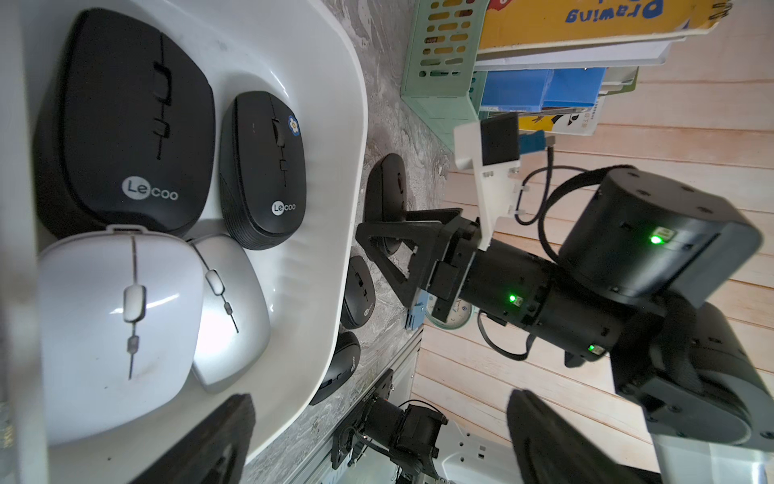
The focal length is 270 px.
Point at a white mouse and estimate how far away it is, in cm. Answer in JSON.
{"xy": [113, 318], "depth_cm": 10.4}
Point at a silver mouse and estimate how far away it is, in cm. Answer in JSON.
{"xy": [234, 310], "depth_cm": 17.6}
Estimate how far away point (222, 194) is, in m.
0.170
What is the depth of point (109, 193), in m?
0.108
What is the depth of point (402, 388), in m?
0.693
